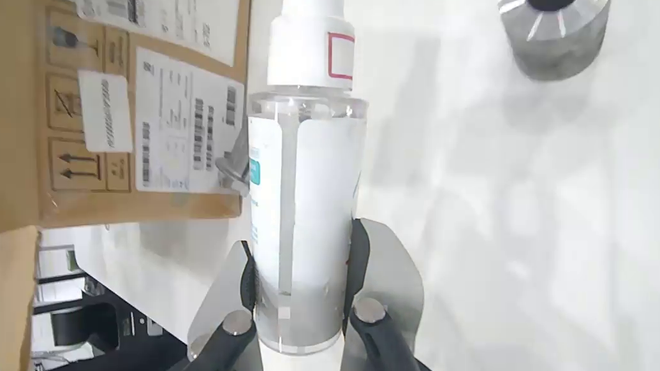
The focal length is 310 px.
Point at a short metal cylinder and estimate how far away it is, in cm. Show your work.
Location: (555, 15)
Edges: (498, 8), (609, 8)
Size in pixels = 609 - 498 = 111 px
Physical size ≈ 3.9 cm
Depth = focal length × physical size / size in pixels = 310 × 3.9 / 111 = 10.9 cm
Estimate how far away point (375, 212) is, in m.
0.223
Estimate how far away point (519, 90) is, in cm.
16.0
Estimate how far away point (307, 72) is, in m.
0.083
